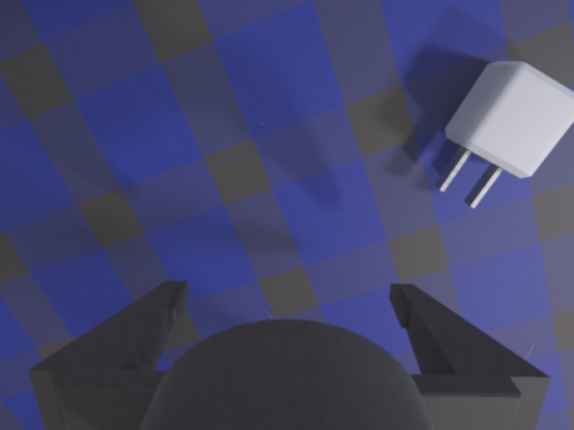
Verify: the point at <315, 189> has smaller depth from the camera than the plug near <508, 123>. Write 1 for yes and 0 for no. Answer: 0
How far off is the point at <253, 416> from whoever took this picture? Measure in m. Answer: approximately 0.053 m
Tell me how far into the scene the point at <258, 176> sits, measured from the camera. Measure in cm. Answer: approximately 15.2 cm
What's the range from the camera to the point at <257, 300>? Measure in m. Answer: approximately 0.171 m
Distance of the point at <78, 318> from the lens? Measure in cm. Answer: approximately 17.9 cm
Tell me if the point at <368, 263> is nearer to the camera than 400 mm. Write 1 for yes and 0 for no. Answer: 1
